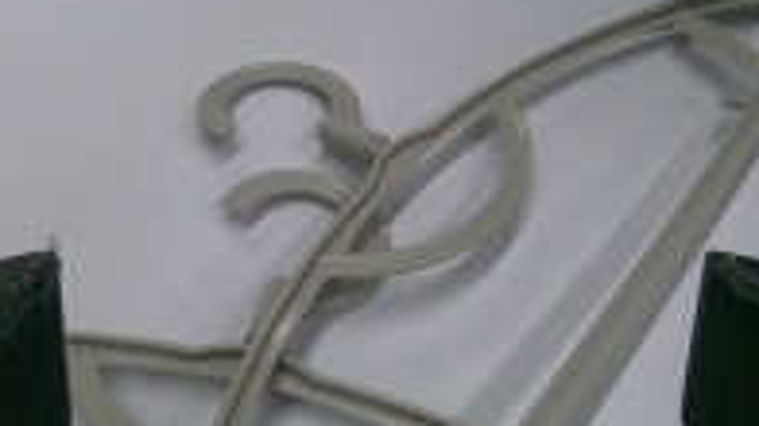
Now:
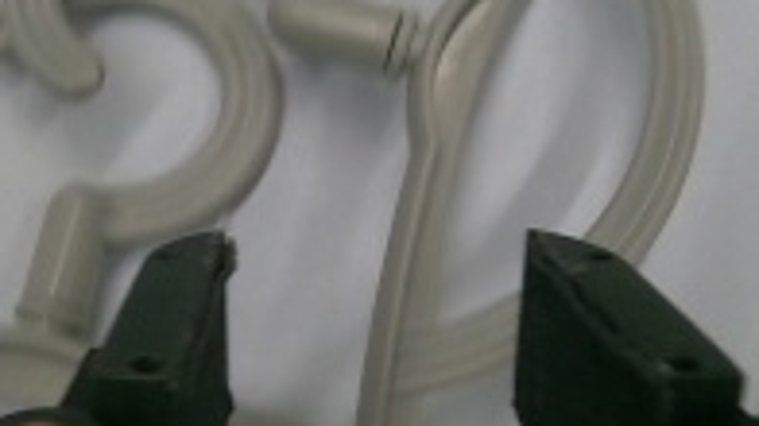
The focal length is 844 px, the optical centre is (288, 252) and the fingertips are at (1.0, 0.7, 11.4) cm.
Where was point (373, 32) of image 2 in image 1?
[360, 138]
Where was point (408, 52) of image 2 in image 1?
[375, 150]
